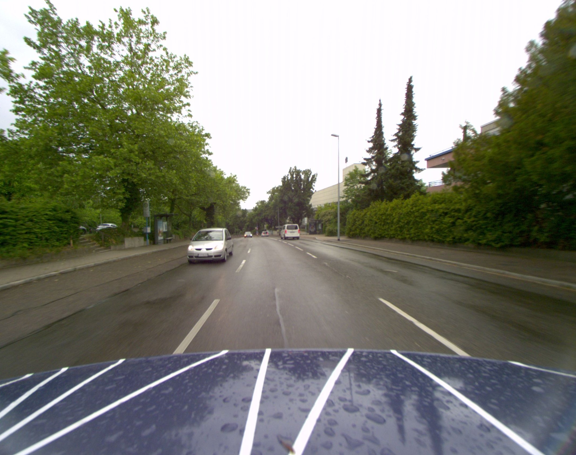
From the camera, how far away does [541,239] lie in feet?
31.3

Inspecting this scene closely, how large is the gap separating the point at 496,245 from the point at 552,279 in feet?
14.6

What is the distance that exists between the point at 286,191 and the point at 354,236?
31.6 meters

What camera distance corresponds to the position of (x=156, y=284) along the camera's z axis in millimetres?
7106

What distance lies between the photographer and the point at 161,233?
2128cm

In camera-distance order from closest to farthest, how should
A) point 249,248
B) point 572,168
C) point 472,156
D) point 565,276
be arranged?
1. point 572,168
2. point 565,276
3. point 472,156
4. point 249,248

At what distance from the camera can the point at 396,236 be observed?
18.8m

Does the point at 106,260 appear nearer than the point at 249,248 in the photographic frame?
Yes

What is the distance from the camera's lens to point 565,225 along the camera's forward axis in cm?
886

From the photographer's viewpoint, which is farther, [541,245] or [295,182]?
[295,182]

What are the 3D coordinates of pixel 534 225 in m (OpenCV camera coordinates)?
(9.05, -0.08, 9.84)

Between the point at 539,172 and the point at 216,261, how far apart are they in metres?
10.5

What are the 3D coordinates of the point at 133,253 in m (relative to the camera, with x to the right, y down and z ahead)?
(-9.64, 1.61, 14.31)

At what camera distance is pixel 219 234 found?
39.6ft

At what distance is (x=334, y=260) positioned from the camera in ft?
37.1

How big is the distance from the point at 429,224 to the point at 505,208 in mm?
4343

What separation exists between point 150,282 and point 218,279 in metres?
2.18

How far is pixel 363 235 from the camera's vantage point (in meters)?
24.1

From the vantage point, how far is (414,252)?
43.6 feet

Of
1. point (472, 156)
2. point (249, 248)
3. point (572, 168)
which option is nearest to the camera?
point (572, 168)

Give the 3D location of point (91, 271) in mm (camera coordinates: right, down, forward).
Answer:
(-7731, 1741, 8932)

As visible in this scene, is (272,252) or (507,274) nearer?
(507,274)

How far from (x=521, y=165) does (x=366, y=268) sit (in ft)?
18.1
